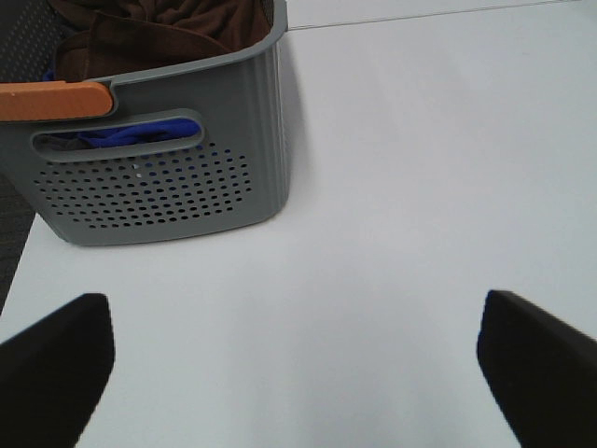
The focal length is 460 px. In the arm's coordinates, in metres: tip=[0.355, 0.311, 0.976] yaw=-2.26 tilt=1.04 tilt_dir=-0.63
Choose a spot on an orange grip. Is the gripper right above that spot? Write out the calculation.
Orange grip: at (56, 101)
Spot straight below the gripper: below the picture
Gap right in the picture ≈ -0.160 m
Gap up in the picture ≈ 0.186 m
Picture right, in the arm's axes = (cos(yaw), sin(yaw)) = (cos(-2.26), sin(-2.26)) = (-0.636, -0.772)
Picture up, in the arm's axes = (-sin(yaw), cos(yaw)) = (0.772, -0.636)
Move = gap right * picture right + gap up * picture up = -0.160 * (-0.636, -0.772) + 0.186 * (0.772, -0.636) = (0.245, 0.005) m
Goal = tip + move = (0.355, 0.311) + (0.245, 0.005) = (0.600, 0.316) m
Length of the move = sqrt(0.245^2 + 0.005^2) = 0.245 m
Lined up (within 0.02 m)? 0.245 >= 0.02, so no
